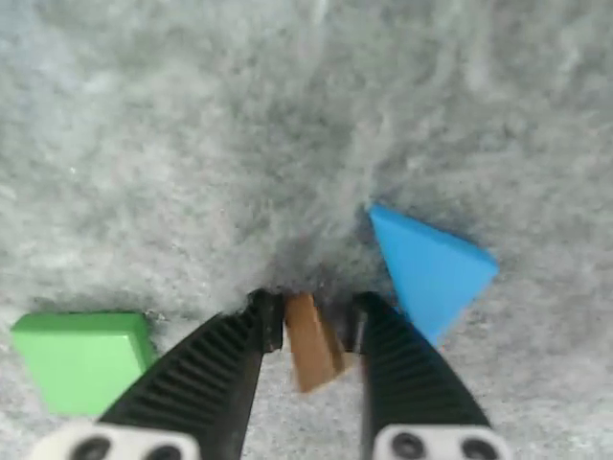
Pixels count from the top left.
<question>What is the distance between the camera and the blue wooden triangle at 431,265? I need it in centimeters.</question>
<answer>Approximately 10.3 cm.</answer>
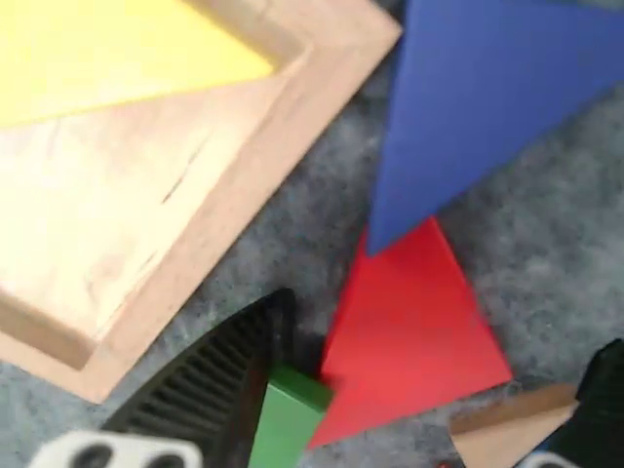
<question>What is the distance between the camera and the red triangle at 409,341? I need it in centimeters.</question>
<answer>Approximately 10.8 cm.</answer>
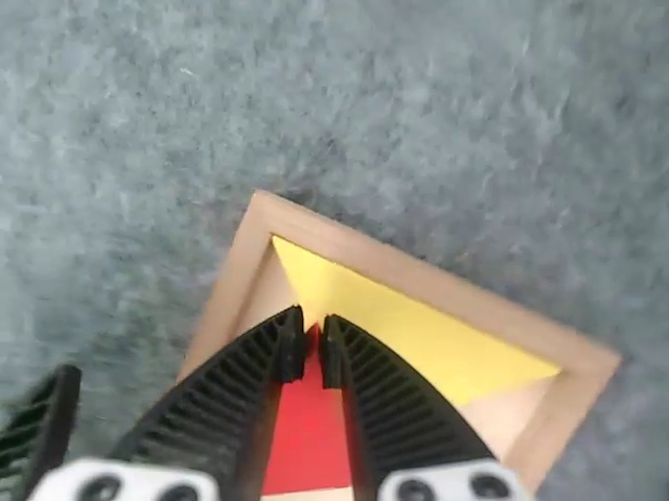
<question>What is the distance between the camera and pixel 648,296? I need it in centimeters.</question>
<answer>Approximately 14.8 cm.</answer>
